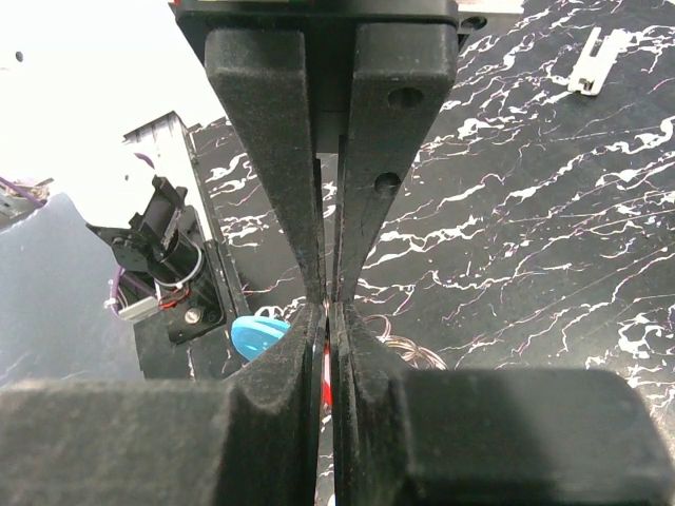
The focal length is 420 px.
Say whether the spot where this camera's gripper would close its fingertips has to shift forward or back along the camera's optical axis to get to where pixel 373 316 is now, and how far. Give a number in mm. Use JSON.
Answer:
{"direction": "forward", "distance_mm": 289}

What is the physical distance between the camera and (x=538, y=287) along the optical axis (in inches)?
16.34

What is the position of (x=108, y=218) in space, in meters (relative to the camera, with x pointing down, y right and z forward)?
(-0.035, -0.210, 0.376)

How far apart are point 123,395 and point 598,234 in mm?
490

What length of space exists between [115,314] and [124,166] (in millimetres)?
237

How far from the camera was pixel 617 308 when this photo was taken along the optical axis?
1.271 ft

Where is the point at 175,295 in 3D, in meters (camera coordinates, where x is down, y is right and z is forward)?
(0.047, -0.197, 0.502)

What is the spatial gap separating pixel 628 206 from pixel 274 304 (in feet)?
1.305

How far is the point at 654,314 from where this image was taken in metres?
0.377

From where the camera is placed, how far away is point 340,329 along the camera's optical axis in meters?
0.118

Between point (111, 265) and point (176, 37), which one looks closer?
point (111, 265)

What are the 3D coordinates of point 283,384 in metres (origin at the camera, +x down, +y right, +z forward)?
(0.023, -0.010, 0.076)

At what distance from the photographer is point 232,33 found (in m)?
0.086

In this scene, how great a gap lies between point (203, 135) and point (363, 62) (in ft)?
2.090

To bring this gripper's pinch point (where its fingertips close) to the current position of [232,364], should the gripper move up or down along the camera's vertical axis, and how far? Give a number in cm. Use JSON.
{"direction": "down", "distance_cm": 10.0}

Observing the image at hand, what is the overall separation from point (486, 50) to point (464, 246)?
1.130 ft

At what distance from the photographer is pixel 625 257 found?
16.13 inches

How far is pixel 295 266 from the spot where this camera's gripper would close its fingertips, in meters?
0.347

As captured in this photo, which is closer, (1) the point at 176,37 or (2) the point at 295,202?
(2) the point at 295,202

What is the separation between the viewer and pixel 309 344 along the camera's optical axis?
0.104 metres

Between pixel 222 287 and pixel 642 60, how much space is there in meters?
0.611

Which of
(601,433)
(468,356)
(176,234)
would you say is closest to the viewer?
(601,433)

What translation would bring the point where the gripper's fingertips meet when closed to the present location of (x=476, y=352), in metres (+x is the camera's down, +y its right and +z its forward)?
(0.075, 0.140, 0.247)

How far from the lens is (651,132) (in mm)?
477

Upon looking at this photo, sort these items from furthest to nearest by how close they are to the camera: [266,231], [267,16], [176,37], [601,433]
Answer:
[176,37] → [266,231] → [267,16] → [601,433]

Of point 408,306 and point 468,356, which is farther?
point 408,306

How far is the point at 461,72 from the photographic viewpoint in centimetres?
60.0
